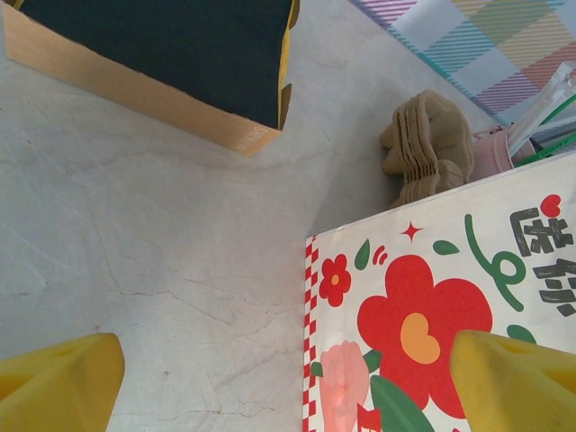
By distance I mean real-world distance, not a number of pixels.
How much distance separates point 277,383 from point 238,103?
0.811 ft

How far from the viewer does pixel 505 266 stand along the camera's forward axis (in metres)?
0.200

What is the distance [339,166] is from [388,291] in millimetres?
201

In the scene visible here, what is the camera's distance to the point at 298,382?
0.324m

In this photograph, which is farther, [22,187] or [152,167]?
[152,167]

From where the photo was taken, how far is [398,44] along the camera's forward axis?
0.582 metres

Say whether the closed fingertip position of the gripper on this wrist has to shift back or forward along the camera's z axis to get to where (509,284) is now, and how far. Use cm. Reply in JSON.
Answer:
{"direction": "forward", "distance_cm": 10.4}

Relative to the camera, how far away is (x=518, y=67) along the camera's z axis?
2.160 feet

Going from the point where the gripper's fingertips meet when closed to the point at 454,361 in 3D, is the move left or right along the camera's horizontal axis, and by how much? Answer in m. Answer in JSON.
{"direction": "right", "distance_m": 0.045}

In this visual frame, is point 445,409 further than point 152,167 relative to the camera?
No

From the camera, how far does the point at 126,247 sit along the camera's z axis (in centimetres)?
26.9

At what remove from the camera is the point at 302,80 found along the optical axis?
42.8 cm

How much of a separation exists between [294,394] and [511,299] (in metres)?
0.206

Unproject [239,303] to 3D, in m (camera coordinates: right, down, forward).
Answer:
(-0.038, 0.076, 0.311)

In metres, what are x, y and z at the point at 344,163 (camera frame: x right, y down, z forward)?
(0.075, -0.066, 0.433)

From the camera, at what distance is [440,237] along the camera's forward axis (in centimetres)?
23.8

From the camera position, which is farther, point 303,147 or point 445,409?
point 303,147

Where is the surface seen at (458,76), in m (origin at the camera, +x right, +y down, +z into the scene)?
(0.346, -0.277, 0.691)

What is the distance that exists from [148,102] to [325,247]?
0.201 meters

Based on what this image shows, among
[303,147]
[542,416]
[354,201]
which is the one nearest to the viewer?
[542,416]

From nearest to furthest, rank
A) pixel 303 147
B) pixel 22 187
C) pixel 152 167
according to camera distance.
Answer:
pixel 22 187 < pixel 152 167 < pixel 303 147

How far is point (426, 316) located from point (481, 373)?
0.544 feet

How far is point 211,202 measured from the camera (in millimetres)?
319

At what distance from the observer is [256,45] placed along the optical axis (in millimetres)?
345

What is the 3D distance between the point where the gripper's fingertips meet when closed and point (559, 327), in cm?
15.9

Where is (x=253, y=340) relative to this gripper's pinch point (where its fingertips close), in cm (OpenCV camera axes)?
(-2.7, 7.3, 21.6)

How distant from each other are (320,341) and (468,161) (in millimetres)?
301
